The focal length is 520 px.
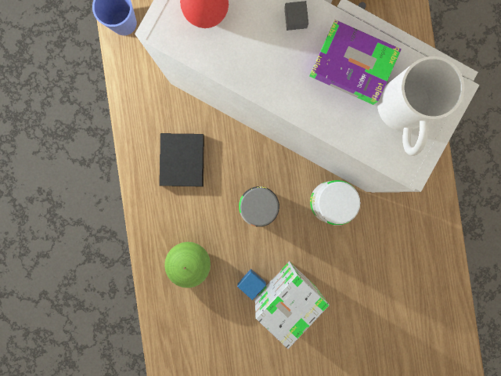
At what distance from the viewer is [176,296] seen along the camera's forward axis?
94.5 centimetres

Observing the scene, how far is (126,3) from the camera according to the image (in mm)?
910

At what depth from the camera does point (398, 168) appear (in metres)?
0.676

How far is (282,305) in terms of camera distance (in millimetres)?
785

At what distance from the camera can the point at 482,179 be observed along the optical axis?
163.5 cm

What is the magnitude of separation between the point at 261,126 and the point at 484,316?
116.9cm

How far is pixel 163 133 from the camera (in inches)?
36.48

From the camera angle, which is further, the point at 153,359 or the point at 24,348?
the point at 24,348

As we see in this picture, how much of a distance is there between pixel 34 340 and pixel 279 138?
1.187 m

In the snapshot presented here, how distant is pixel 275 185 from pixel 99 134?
879 mm

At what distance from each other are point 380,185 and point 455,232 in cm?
25.7

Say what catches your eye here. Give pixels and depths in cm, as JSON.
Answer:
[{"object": "jar", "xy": [259, 206], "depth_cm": 80.2}, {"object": "cup", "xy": [116, 15], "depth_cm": 94.8}]

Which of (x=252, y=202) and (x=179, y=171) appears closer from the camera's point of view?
(x=252, y=202)

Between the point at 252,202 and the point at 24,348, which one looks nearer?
the point at 252,202

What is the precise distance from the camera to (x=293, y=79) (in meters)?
0.677

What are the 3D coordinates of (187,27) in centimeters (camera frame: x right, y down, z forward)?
(-8.2, -20.9, 67.8)

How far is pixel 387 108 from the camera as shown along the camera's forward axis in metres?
0.634

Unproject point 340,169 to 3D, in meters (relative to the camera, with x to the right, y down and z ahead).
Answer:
(0.147, -0.030, 0.851)
